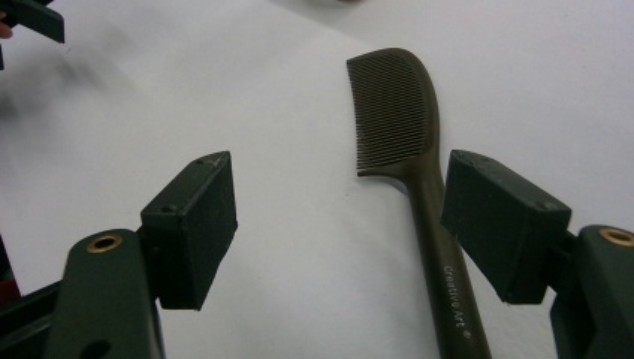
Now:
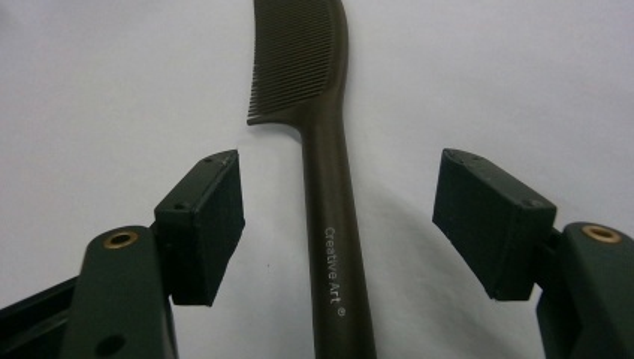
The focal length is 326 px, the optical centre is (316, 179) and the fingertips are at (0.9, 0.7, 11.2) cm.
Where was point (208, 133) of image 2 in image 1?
[320, 181]
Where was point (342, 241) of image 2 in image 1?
[457, 277]
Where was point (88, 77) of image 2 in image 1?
[209, 129]
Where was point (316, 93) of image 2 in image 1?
[416, 151]
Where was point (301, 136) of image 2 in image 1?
[407, 189]
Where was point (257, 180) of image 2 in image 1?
[368, 223]
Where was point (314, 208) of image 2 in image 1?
[429, 251]
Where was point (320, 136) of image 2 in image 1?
[427, 190]
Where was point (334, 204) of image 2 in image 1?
[448, 247]
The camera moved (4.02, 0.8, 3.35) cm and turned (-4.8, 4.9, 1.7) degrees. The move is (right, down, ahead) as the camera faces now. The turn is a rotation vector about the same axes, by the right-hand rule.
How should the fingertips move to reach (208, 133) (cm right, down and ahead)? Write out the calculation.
In image 1: (320, 181)
Lens distortion: small
Without the rotation = (320, 181) rotated by (4.8, -4.9, -1.7) degrees = (292, 154)
Shift in x = 292 - 208 = 84 px
Pixels from centre = 292 - 316 = -24 px
Depth = (focal length * move right - pixels from centre * move ahead) / shift = (326 * 4.02 - (-24) * 3.35) / 84 = (1310.52 - (-80.4)) / 84 = 1390.92 / 84 = 16.6 cm
Right of the camera = (x - centre x) * depth / focal length = (208 - 316) * 16.6 / 326 = -5.5 cm
Down from the camera = (y - centre y) * depth / focal length = (133 - 179) * 16.6 / 326 = -2.3 cm
From the fingertips = (right, down, depth) - fingertips = (-5.5, -2.3, 16.6) - (0.9, 0.7, 11.2) = (-6.4, -3.0, 5.4) cm
Between the fingers? no
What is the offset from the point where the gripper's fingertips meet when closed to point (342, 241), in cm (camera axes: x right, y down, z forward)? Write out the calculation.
In image 1: (457, 277)
Lens distortion: small
Without the rotation = (457, 277) rotated by (4.8, -4.9, -1.7) degrees = (425, 242)
Shift in x = 425 - 342 = 83 px
Pixels from centre = 425 - 316 = 109 px
Depth = (focal length * move right - pixels from centre * move ahead) / shift = (326 * 4.02 - 109 * 3.35) / 83 = (1310.52 - 365.15) / 83 = 945.37 / 83 = 11.4 cm
Right of the camera = (x - centre x) * depth / focal length = (342 - 316) * 11.4 / 326 = 0.9 cm
Down from the camera = (y - centre y) * depth / focal length = (241 - 179) * 11.4 / 326 = 2.2 cm
From the fingertips = (right, down, depth) - fingertips = (0.9, 2.2, 11.4) - (0.9, 0.7, 11.2) = (0.0, 1.5, 0.2) cm
Between the fingers? maybe
